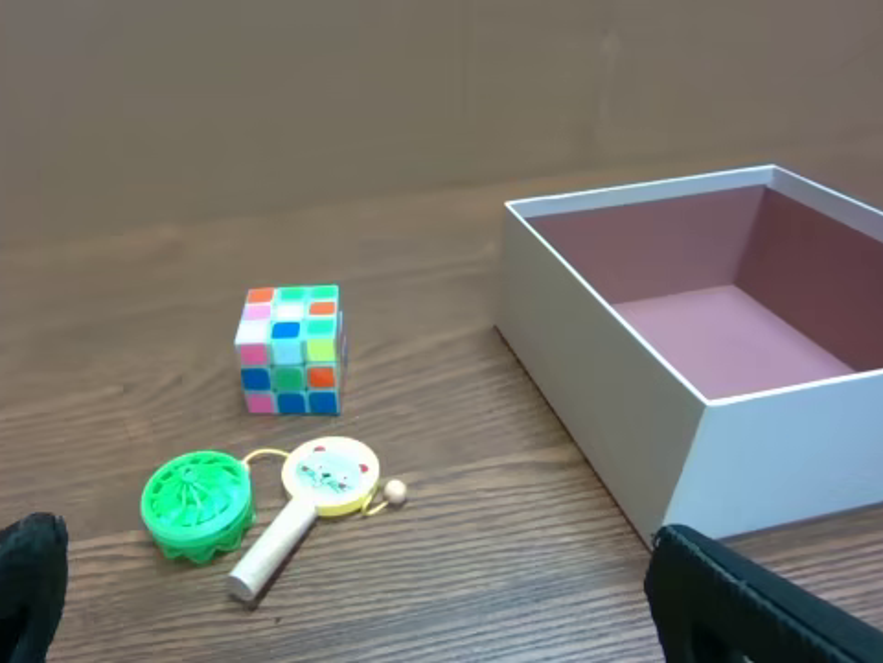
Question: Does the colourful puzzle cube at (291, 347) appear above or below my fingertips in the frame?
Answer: above

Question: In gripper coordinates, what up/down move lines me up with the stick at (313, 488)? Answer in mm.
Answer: down: 129 mm

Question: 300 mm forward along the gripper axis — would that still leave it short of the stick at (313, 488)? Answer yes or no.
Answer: no

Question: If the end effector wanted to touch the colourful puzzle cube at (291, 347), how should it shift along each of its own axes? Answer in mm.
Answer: left: 38 mm, down: 79 mm and forward: 220 mm

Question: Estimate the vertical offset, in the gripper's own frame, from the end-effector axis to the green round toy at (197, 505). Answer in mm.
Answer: down: 124 mm

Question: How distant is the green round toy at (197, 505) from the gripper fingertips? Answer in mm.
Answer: roughly 206 mm

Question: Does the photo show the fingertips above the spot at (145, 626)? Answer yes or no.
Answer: yes

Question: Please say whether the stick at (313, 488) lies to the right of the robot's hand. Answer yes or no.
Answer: no

